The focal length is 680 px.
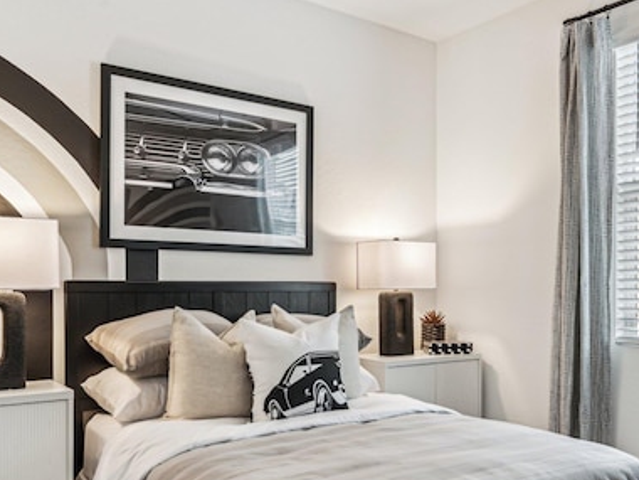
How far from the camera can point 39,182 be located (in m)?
2.99

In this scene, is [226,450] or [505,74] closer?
[226,450]

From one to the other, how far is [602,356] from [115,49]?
270 cm

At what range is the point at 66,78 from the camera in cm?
308

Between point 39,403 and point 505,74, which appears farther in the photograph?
point 505,74

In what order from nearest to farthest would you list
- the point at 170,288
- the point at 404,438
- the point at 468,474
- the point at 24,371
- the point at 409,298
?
the point at 468,474, the point at 404,438, the point at 24,371, the point at 170,288, the point at 409,298

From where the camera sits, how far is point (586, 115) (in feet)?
10.8

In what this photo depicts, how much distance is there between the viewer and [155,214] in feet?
10.7

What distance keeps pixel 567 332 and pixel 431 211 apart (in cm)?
133

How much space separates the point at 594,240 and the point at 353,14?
188 cm

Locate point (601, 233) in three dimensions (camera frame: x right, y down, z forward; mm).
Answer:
(1360, -32, 3227)

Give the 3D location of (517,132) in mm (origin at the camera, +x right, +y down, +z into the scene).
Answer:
(1115, -605, 3819)

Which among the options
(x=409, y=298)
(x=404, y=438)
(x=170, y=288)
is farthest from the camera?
(x=409, y=298)

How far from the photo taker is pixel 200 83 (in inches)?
135

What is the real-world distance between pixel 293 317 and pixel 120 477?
1178 mm

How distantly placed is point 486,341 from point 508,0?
1.92 m

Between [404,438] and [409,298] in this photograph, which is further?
[409,298]

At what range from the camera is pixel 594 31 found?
3339mm

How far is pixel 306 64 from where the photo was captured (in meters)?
3.82

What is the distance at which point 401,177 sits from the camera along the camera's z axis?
4184 millimetres

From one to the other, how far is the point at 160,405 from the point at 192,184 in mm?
1137

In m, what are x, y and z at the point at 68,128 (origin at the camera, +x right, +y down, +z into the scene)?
(-1.09, -0.48, 3.07)

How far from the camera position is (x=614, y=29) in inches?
131
